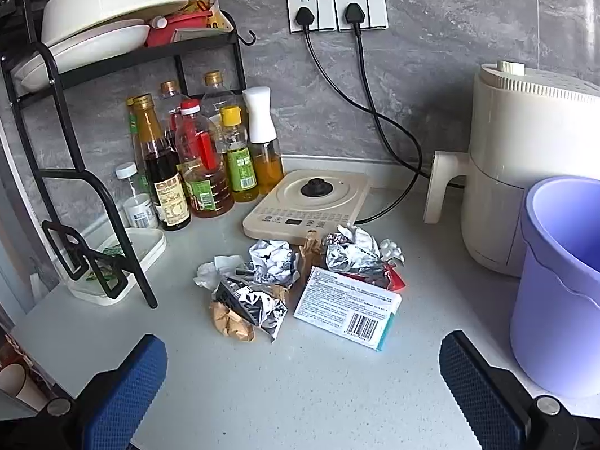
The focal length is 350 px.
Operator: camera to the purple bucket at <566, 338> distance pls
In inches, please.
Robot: about 8.6 in
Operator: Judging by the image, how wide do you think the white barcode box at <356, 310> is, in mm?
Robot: about 63 mm
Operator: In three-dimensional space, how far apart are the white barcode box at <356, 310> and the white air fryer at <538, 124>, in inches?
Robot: about 11.2 in
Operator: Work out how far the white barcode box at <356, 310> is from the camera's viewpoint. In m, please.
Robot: about 0.360 m
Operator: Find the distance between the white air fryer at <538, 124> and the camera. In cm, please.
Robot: about 29.2 cm
